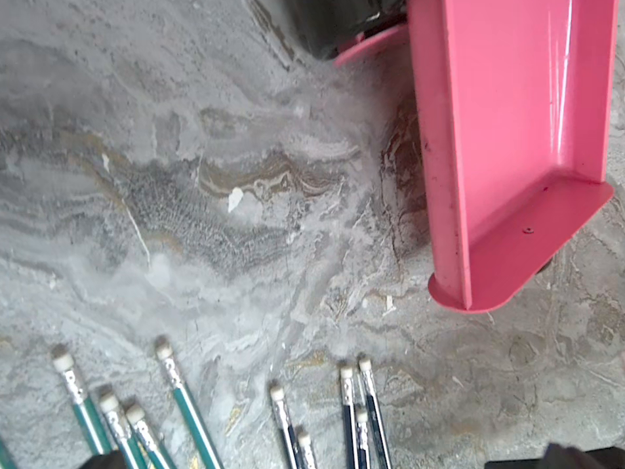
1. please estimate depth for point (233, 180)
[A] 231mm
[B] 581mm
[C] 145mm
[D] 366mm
[A]
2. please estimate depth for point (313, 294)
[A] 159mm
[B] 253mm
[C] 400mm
[B]
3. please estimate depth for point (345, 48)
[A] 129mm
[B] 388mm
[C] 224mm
[C]
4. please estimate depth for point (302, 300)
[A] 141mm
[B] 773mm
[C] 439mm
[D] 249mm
[D]
